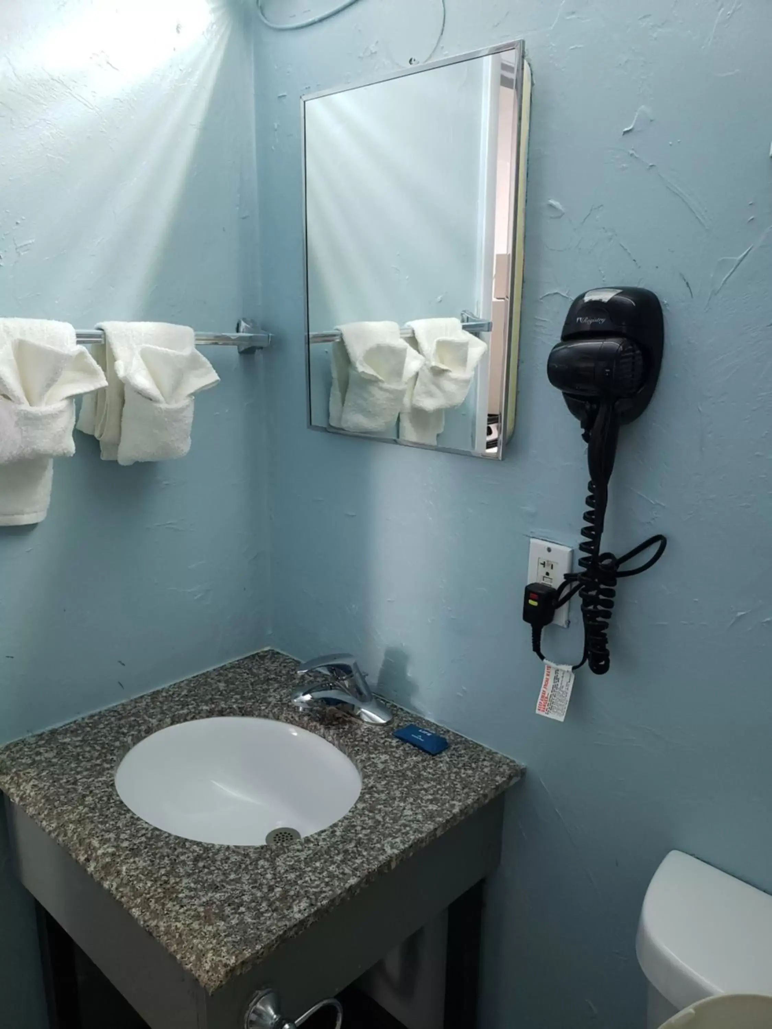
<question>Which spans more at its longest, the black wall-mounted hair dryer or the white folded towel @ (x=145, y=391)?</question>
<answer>The black wall-mounted hair dryer</answer>
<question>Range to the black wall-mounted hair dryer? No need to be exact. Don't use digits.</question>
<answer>Four feet</answer>
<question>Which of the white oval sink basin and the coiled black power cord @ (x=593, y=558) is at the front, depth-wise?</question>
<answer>The coiled black power cord</answer>
